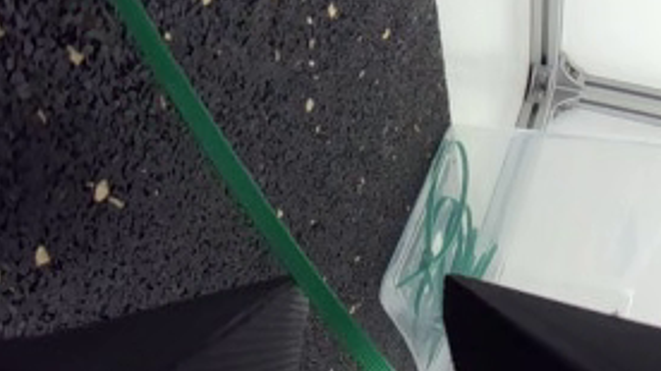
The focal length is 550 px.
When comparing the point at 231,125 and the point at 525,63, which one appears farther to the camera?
the point at 525,63

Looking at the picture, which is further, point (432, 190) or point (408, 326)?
point (408, 326)

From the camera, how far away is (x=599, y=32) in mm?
682

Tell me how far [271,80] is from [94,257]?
81 mm

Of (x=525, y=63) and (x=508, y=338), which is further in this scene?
(x=525, y=63)

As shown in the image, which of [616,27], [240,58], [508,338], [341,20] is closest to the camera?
[508,338]

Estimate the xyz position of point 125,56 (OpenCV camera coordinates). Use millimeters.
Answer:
(-48, -29, 118)

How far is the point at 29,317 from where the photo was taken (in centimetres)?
10.9

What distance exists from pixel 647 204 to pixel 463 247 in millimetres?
112

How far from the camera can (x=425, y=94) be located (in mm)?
309

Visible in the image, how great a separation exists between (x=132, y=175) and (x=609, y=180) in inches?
10.62

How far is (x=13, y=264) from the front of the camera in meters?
0.103

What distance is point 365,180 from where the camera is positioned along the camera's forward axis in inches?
10.25

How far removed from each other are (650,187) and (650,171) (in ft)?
0.041

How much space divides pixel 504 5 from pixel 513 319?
49.8cm

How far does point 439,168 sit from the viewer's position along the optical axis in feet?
1.135

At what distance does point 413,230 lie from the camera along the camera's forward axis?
328 mm

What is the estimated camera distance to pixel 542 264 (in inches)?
11.24

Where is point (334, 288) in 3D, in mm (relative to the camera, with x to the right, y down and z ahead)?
(1, 49, 258)

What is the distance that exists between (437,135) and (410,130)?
0.051 metres

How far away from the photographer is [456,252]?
313mm

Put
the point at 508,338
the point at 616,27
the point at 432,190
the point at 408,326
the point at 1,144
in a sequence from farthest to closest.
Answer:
the point at 616,27 → the point at 408,326 → the point at 432,190 → the point at 1,144 → the point at 508,338

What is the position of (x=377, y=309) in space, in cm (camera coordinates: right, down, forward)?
(2.7, 7.5, 32.3)
